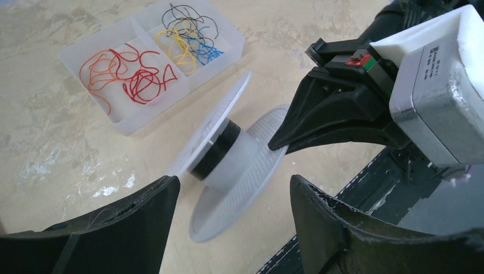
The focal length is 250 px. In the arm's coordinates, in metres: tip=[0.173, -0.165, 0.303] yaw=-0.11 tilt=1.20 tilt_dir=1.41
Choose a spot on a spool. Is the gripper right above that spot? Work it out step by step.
Spool: at (226, 156)
Going straight down, the gripper lands at: (221, 203)
Offset right in the image ≈ 0.003 m
Offset up in the image ≈ 0.047 m
Image right, in the arm's axes = (cos(yaw), sin(yaw)) = (cos(-0.11), sin(-0.11)) = (0.994, -0.110)
Image up, in the arm's axes = (-sin(yaw), cos(yaw)) = (0.110, 0.994)
Move = offset right × image right + offset up × image up = 0.003 × (0.994, -0.110) + 0.047 × (0.110, 0.994) = (0.008, 0.046) m
New position = tip + move = (0.173, -0.165) + (0.008, 0.046) = (0.181, -0.119) m
Length of the move = √(0.008² + 0.046²) = 0.047 m
Lined up (within 0.02 m)? 0.047 ≥ 0.02, so no
